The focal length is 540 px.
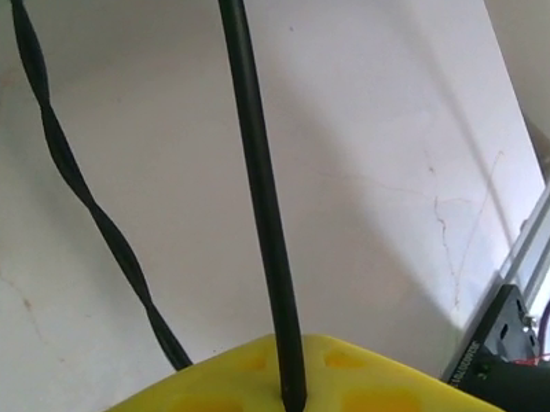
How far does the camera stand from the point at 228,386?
7.6cm

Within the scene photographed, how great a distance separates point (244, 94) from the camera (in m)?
0.07

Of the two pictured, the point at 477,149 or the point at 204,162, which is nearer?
the point at 204,162

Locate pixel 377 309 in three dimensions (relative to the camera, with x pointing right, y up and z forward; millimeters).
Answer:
(59, -59, 314)

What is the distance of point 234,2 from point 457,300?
1.143ft

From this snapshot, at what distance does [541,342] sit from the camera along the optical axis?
1.539ft

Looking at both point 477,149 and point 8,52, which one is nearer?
point 8,52

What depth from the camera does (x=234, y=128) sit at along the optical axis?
25.0cm

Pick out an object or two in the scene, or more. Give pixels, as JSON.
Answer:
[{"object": "twisted black strand", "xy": [54, 150]}]

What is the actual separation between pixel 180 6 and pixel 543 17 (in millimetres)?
422

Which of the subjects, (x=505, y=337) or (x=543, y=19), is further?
(x=543, y=19)

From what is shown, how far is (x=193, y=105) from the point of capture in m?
0.23

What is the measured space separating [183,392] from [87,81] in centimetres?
15.7

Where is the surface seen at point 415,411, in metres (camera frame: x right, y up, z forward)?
(0.018, -0.026, 0.071)

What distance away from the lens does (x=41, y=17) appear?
192 millimetres

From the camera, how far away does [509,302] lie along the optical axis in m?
0.42

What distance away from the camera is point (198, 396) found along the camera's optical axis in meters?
0.07

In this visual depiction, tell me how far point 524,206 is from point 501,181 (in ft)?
0.16
